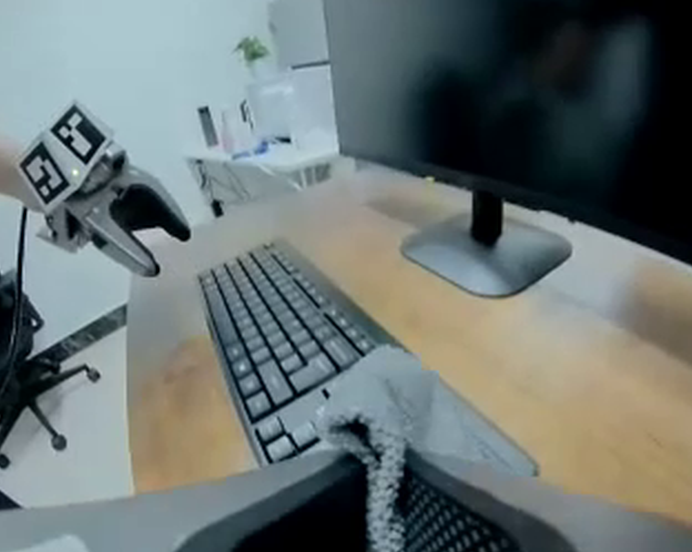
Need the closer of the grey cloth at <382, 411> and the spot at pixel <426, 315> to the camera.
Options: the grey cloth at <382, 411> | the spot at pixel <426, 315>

the grey cloth at <382, 411>

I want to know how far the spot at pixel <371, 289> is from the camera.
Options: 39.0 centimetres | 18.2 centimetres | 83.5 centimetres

39.0 centimetres

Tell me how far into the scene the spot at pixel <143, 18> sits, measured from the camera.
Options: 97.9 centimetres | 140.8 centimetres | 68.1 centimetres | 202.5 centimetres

140.8 centimetres

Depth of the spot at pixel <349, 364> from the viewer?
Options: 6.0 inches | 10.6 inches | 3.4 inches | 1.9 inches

10.6 inches

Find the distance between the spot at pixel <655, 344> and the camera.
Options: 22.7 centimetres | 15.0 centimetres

22.7 centimetres

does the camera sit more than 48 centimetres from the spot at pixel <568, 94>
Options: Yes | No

No

